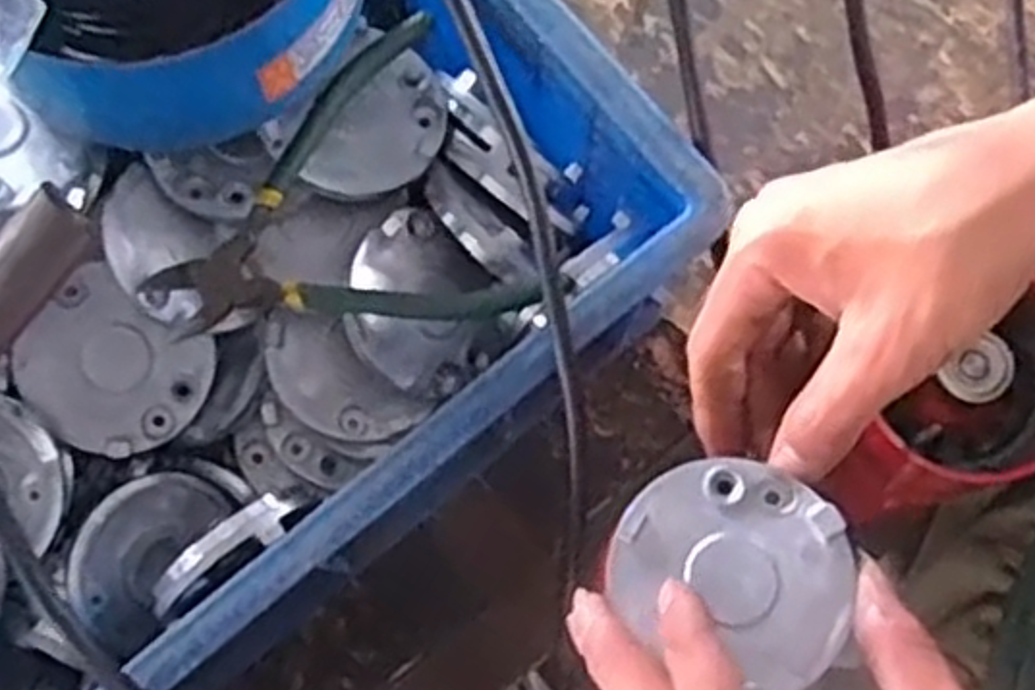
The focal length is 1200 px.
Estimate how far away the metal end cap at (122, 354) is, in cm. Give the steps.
Edge pixels: (34, 318), (188, 426)
Real size across the view ≈ 7.3 cm
Size in pixels = sqrt((188 - 34)^2 + (426 - 318)^2) = 188 px
Depth = focal length * real size / size in pixels = 1200 * 7.3 / 188 = 46.6 cm
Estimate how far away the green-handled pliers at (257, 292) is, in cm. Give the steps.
Edge pixels: (140, 284), (541, 284)
Real size across the view ≈ 15.1 cm
Size in pixels = 541 - 140 = 401 px
Depth = focal length * real size / size in pixels = 1200 * 15.1 / 401 = 45.2 cm
